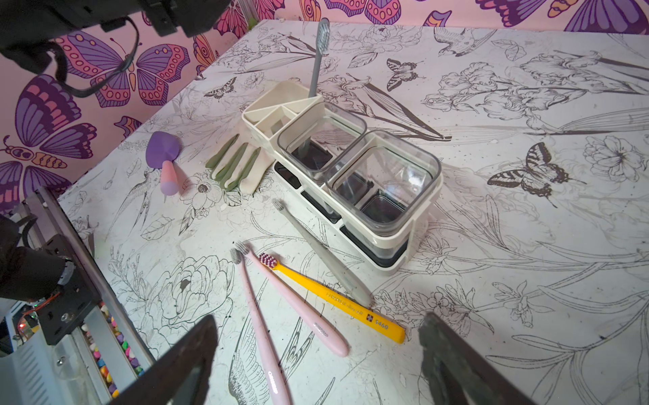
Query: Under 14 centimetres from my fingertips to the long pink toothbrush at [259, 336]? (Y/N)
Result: N
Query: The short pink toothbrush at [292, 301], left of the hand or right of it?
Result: Left, as far as I can tell.
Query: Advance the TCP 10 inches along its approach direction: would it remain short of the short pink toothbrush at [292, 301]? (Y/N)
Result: N
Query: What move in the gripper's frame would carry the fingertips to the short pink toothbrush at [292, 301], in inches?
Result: Move 1.2 inches left, 4.9 inches down and 4.7 inches forward.
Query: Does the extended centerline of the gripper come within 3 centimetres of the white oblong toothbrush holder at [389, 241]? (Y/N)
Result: N
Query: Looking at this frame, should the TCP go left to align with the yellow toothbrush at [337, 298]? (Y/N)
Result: N
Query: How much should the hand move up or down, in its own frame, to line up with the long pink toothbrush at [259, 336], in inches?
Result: For the arm to point straight at the long pink toothbrush at [259, 336], its up/down shift in gripper coordinates is 5.8 inches down.
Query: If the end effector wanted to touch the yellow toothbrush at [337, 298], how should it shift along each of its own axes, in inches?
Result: The hand-frame displacement from the fingertips to the yellow toothbrush at [337, 298] is 0.7 inches right, 4.4 inches down and 4.4 inches forward.
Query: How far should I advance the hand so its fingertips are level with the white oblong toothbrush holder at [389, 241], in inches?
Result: Estimated 3.2 inches.
